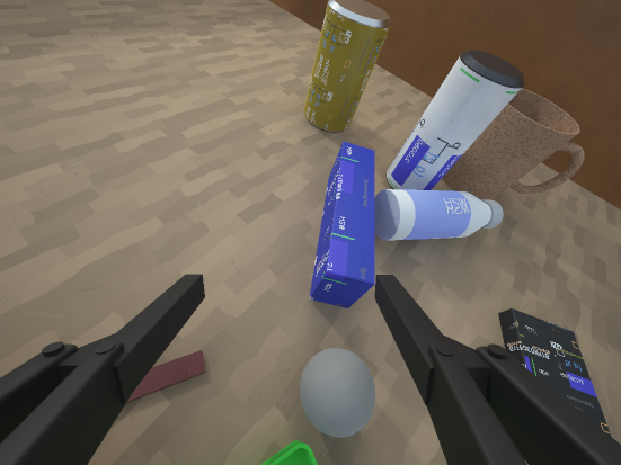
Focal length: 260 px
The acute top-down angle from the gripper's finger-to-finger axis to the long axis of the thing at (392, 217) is 11°.
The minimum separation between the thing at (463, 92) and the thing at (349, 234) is 4.1 cm.
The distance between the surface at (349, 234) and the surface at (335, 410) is 10.1 cm.
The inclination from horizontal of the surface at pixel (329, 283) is 90°.
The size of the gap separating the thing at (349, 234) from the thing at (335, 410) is 3.5 cm.
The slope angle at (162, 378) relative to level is 0°.
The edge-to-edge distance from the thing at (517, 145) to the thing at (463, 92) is 3.2 cm.
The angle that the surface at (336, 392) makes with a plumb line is 69°.
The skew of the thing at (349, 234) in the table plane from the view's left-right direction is 81°.
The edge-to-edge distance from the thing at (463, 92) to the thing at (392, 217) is 1.3 cm.
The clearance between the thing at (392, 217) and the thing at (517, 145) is 3.3 cm.
